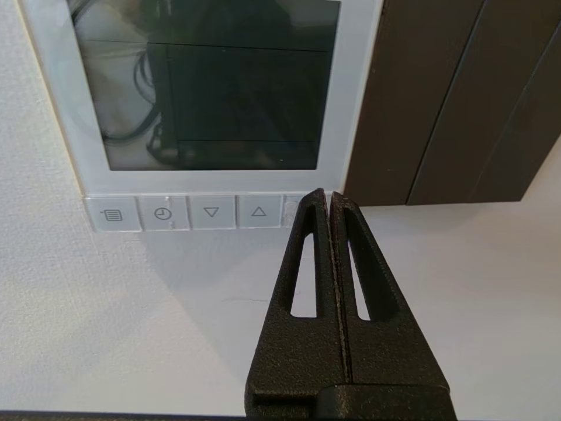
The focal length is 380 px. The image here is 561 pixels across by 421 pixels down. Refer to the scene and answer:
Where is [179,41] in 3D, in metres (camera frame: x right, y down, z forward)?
(-0.025, -0.042, 0.096)

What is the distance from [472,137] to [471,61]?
29 mm

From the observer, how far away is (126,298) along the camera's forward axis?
173mm

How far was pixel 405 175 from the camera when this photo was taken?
140 millimetres

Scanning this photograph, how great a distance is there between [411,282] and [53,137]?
0.554ft

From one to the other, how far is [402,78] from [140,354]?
0.18 metres

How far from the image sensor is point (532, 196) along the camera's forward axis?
0.17 metres

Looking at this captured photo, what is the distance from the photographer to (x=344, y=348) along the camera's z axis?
0.251 feet

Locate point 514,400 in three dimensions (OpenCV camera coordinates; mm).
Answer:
(209, 170, 322)

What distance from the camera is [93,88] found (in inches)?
3.96

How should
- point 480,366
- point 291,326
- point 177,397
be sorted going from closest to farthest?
point 291,326, point 177,397, point 480,366

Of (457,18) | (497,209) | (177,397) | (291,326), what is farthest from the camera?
(177,397)

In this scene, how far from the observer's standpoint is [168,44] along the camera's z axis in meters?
0.10

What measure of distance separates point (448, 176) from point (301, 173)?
61 mm

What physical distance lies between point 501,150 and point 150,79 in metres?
0.12

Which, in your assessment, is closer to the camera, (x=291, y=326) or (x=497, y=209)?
(x=291, y=326)

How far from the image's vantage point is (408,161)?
0.14m

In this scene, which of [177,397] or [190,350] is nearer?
[190,350]

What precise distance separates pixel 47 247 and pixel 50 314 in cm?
4.0

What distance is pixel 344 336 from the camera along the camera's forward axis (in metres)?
0.08

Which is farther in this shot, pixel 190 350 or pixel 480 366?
pixel 480 366

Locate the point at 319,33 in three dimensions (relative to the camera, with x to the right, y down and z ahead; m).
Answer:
(0.010, -0.046, 0.099)

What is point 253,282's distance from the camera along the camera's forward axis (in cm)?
17.7
